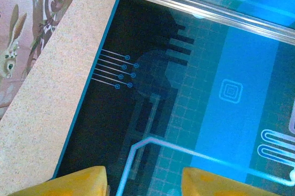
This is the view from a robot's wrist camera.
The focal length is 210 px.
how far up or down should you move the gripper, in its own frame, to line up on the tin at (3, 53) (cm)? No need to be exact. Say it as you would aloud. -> Four centimetres up.
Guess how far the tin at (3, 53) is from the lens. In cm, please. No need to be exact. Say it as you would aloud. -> Fifteen centimetres.
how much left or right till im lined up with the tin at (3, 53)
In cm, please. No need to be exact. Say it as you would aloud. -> Ten centimetres left.
